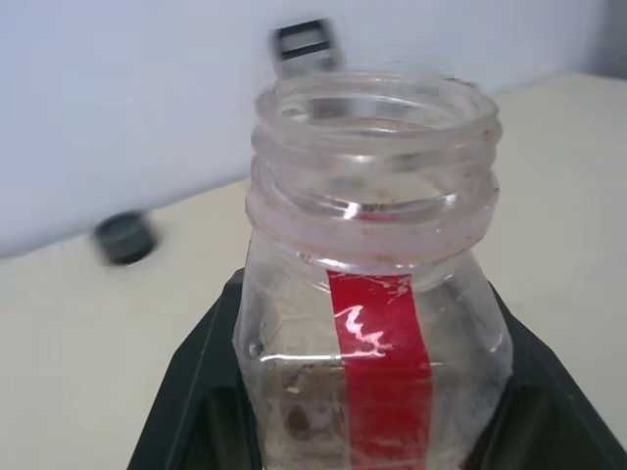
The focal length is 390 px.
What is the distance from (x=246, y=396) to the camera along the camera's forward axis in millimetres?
63

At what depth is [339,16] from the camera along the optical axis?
54.9 cm

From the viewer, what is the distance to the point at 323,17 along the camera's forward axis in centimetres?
54.2

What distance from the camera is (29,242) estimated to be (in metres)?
0.51

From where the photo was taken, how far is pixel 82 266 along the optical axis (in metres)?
0.46

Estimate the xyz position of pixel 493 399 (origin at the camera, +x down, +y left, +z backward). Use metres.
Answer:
(0.027, -0.030, -0.065)

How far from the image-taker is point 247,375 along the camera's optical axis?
62 mm

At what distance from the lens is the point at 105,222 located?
18.52 inches

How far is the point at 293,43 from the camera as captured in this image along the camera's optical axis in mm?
522

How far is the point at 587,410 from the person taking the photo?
0.06 metres

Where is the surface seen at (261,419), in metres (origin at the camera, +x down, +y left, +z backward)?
(0.031, 0.009, -0.065)
